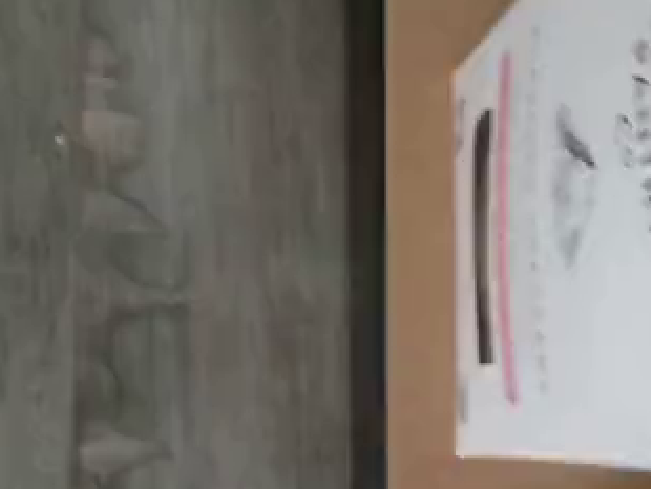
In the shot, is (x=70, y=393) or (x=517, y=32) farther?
(x=70, y=393)

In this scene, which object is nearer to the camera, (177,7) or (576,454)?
(576,454)

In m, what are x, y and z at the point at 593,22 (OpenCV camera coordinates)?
(0.057, -0.047, 0.265)

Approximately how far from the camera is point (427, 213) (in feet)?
1.263

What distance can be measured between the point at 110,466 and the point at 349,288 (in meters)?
0.101

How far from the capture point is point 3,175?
0.434m

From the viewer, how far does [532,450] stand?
0.302 meters

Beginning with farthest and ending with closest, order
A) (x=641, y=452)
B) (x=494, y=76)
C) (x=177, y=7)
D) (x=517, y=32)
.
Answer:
(x=177, y=7) > (x=494, y=76) > (x=517, y=32) > (x=641, y=452)

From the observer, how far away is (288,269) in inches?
17.59

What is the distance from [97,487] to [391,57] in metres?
0.170

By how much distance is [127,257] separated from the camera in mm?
437

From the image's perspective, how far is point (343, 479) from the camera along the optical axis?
0.438 m

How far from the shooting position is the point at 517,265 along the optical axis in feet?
1.012

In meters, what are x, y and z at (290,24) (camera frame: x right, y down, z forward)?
(-0.013, -0.081, 0.462)

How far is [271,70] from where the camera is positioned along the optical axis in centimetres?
45.7

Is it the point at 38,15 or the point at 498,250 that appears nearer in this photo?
the point at 498,250

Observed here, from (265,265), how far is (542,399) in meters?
0.171

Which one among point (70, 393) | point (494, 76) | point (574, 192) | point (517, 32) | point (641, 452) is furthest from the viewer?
point (70, 393)

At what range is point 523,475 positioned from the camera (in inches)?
14.85

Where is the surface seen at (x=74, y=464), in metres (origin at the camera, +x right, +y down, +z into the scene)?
(-0.082, 0.072, 0.423)

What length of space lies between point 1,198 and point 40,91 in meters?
0.040

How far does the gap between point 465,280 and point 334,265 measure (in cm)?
9.1
